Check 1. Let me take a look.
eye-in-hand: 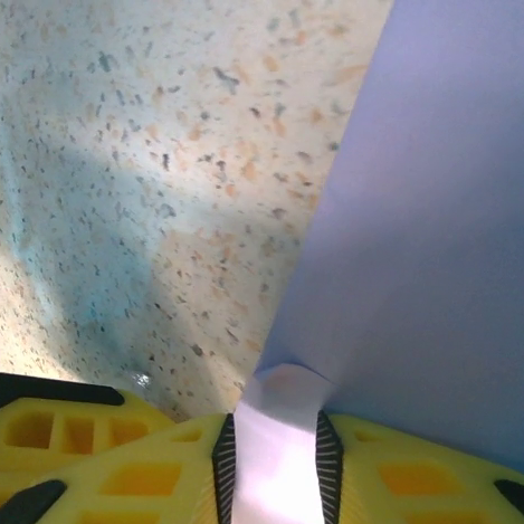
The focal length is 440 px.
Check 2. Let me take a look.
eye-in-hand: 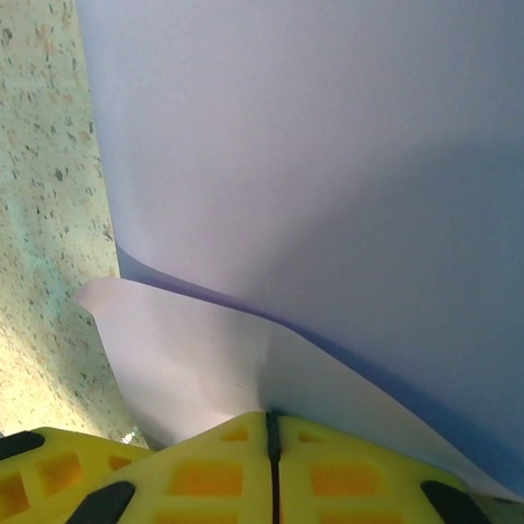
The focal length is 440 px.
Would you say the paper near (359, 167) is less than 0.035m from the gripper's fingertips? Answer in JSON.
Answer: {"answer": false}
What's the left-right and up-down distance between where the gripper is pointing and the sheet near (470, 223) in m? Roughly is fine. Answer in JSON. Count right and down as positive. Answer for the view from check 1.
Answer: {"right_m": 0.03, "down_m": -0.05}
